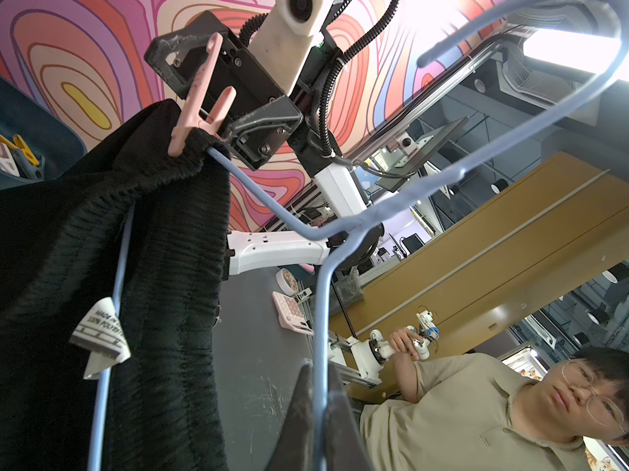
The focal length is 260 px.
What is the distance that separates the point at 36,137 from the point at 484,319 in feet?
8.628

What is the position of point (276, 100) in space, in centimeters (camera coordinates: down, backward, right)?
(-10.6, -21.9, -3.2)

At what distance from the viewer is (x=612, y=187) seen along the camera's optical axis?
1885 mm

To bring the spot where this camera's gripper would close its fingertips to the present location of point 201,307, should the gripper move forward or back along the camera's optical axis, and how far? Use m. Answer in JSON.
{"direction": "forward", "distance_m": 0.041}

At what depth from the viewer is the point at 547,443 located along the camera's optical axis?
0.708 metres

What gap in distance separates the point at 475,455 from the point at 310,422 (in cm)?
94.8

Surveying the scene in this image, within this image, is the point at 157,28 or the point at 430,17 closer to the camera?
the point at 157,28

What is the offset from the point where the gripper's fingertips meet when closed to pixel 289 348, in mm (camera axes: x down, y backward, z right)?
(233, -613, -68)

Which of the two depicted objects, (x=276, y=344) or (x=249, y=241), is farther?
(x=276, y=344)

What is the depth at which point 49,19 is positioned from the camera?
1.445ft

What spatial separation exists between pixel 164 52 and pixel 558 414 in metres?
1.074

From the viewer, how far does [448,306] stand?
2161 millimetres

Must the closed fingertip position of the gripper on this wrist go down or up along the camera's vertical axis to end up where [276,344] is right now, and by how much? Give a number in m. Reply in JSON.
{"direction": "down", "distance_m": 0.209}

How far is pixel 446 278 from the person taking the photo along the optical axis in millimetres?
2262

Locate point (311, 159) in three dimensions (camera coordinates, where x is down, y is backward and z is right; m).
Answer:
(-0.102, -0.377, -0.004)

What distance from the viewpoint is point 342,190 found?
443 mm

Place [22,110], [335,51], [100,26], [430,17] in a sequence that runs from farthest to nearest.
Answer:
[430,17], [100,26], [22,110], [335,51]

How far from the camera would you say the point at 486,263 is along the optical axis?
7.025 ft

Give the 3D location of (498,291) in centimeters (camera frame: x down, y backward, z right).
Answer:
(40.7, -203.6, 142.2)

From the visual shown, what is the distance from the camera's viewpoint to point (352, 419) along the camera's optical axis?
68 mm

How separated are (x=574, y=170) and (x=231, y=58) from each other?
2.826 meters

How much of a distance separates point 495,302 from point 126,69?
2485 millimetres

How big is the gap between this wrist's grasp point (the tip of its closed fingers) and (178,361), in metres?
0.073

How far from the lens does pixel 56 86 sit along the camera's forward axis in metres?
0.498

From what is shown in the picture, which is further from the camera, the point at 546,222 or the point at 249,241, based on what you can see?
the point at 546,222

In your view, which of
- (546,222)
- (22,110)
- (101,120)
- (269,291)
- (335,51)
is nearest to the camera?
(335,51)

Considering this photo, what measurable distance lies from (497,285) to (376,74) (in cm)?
201.1
